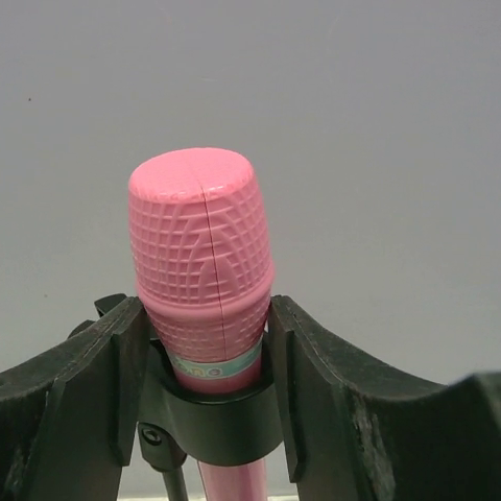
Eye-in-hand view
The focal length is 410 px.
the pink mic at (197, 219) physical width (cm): 4.0
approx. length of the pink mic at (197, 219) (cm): 8.0
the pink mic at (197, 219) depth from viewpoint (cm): 10.3
